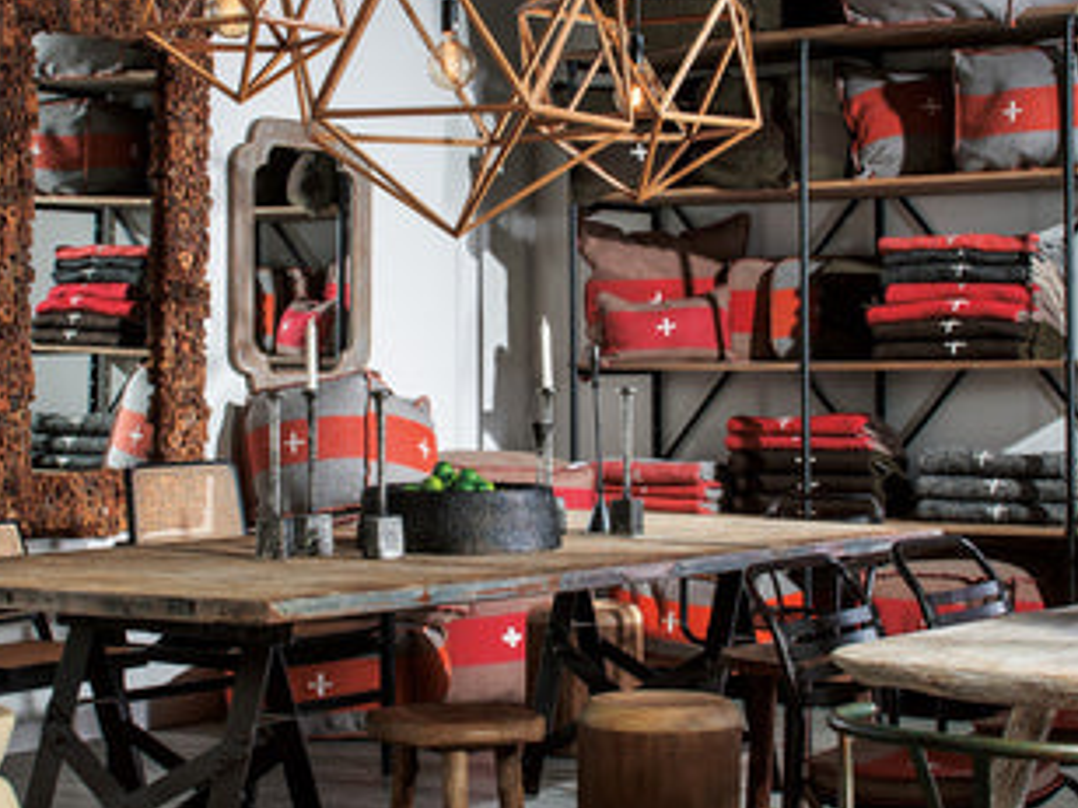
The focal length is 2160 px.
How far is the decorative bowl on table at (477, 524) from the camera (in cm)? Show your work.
Edges: (390, 509), (559, 504)
Actual size: about 37.7 cm
Size in pixels = sqrt((559 - 390)^2 + (509 - 504)^2) = 169 px
Depth = focal length * actual size / size in pixels = 2160 * 37.7 / 169 = 481.8 cm
